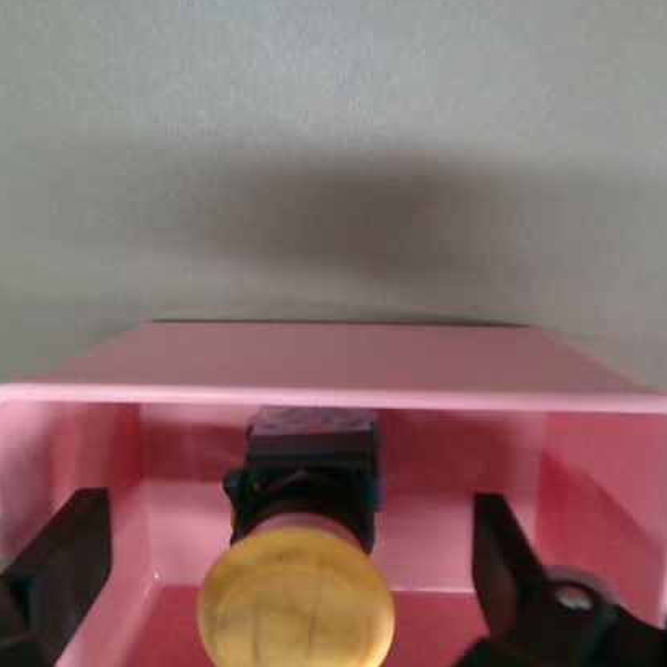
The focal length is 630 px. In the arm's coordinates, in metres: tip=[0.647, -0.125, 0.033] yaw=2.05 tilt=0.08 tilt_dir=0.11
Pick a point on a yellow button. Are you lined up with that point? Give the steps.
Yellow button: pixel (296, 599)
Spot straight below the gripper: (297, 510)
Offset right in the picture ≈ 0.005 m
Offset up in the picture ≈ 0.011 m (measured parallel to the ground, though from here the point appears below the landing spot)
Picture right, in the arm's axes = (cos(yaw), sin(yaw)) = (cos(2.05), sin(2.05)) = (-0.461, 0.887)
Picture up, in the arm's axes = (-sin(yaw), cos(yaw)) = (-0.887, -0.461)
Move = offset right × picture right + offset up × picture up = 0.005 × (-0.461, 0.887) + 0.011 × (-0.887, -0.461) = (-0.012, -0.001) m
Target = tip + move = (0.647, -0.125) + (-0.012, -0.001) = (0.635, -0.126) m
Length of the move = √((-0.012)² + (-0.001)²) = 0.012 m
Lined up (within 0.02 m)? 0.012 < 0.02, so yes
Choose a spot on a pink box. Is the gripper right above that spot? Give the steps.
Pink box: pixel (44, 429)
Spot straight below the gripper: (297, 510)
Offset right in the picture ≈ -0.055 m
Offset up in the picture ≈ 0.032 m
Picture right, in the arm's axes = (cos(yaw), sin(yaw)) = (cos(2.05), sin(2.05)) = (-0.461, 0.887)
Picture up, in the arm's axes = (-sin(yaw), cos(yaw)) = (-0.887, -0.461)
Move = offset right × picture right + offset up × picture up = -0.055 × (-0.461, 0.887) + 0.032 × (-0.887, -0.461) = (-0.003, -0.064) m
Target = tip + move = (0.647, -0.125) + (-0.003, -0.064) = (0.644, -0.189) m
Length of the move = √((-0.003)² + (-0.064)²) = 0.064 m
Lined up (within 0.02 m)? 0.064 ≥ 0.02, so no
